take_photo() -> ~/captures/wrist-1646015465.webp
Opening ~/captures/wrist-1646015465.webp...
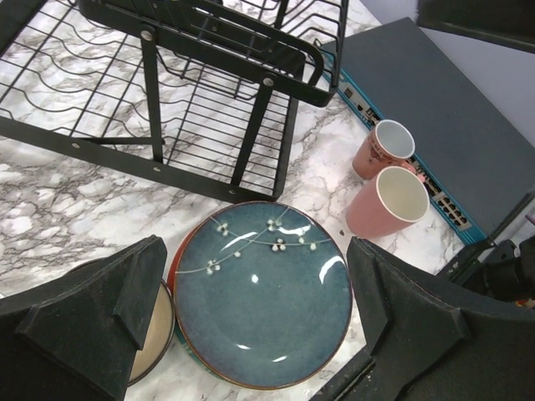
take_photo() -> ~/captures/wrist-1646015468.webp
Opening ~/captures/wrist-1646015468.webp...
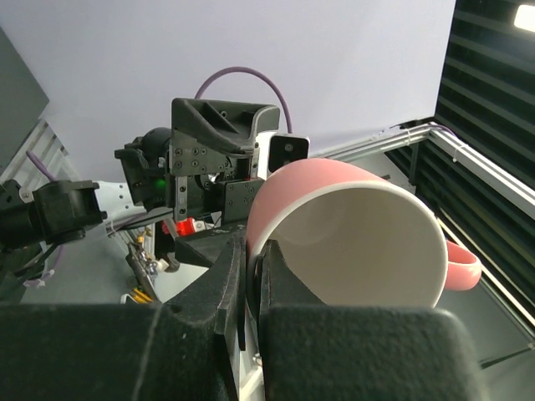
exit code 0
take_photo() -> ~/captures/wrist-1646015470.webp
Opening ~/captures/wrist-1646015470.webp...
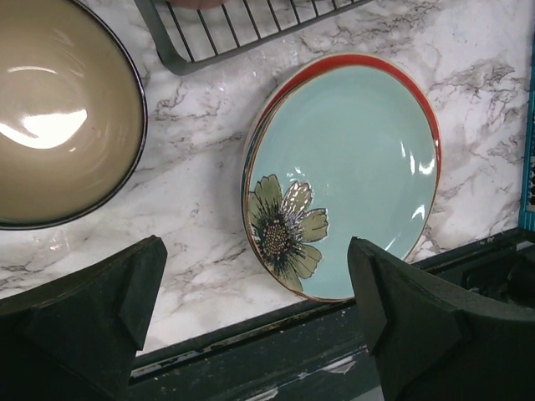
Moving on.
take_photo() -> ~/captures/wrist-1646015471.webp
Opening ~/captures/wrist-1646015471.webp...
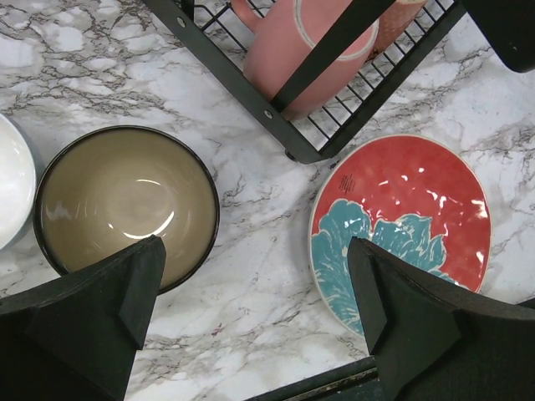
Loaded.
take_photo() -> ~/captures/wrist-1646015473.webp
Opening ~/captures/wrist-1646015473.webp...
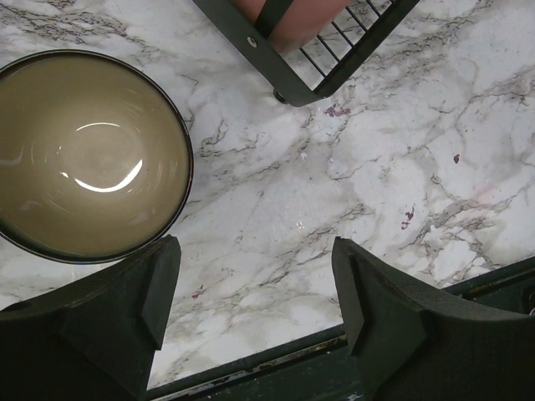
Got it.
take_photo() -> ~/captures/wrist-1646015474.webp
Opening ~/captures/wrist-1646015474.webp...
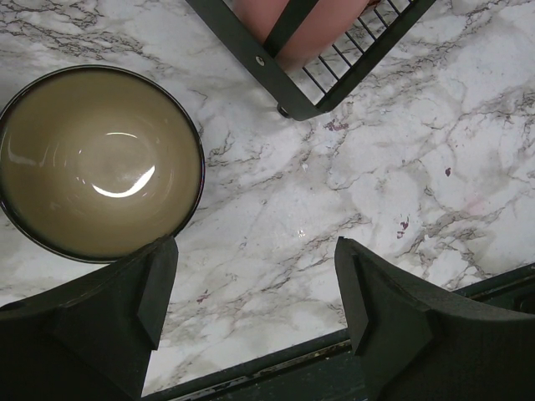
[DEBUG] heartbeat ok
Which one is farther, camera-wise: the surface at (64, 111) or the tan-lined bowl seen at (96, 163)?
the tan-lined bowl seen at (96, 163)
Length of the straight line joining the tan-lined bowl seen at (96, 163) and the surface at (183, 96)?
around 3.5 in
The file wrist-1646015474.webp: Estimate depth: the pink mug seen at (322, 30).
around 8.0 in
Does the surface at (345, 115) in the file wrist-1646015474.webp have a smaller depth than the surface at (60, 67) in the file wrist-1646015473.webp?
no
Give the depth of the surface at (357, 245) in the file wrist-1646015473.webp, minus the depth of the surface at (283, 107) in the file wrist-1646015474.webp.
-6.0 in
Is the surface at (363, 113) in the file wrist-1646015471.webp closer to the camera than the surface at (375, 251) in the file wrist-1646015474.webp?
yes
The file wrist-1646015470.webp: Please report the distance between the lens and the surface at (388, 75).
around 10.5 in
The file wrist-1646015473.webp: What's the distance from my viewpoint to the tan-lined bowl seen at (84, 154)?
around 9.3 in
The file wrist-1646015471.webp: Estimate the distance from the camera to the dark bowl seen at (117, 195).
around 10.7 in
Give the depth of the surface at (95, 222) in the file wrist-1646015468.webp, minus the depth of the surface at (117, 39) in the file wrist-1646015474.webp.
8.7 in
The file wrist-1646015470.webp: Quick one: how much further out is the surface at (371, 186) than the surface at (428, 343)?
around 8.8 in
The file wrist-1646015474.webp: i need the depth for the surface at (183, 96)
around 10.8 in
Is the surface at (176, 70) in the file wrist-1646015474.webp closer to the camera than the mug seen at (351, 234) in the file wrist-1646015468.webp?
no
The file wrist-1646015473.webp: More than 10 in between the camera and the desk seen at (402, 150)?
yes
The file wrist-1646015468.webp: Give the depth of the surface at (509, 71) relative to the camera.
around 89.1 in
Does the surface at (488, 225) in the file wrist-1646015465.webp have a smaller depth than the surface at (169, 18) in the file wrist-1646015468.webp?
yes
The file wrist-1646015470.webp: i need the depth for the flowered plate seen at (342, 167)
around 11.2 in
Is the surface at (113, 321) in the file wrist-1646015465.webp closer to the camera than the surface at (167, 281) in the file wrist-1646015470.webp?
yes
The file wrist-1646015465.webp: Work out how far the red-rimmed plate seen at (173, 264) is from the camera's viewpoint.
around 14.3 in
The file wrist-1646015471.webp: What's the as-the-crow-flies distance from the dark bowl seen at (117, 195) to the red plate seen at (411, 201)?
around 11.4 in
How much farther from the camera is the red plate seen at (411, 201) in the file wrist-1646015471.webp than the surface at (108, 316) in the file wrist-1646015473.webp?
10.5 in
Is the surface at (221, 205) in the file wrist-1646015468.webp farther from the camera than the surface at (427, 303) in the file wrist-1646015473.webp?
yes
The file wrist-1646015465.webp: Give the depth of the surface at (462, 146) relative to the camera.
around 23.7 in
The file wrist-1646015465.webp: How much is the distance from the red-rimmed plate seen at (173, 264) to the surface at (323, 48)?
around 18.9 in
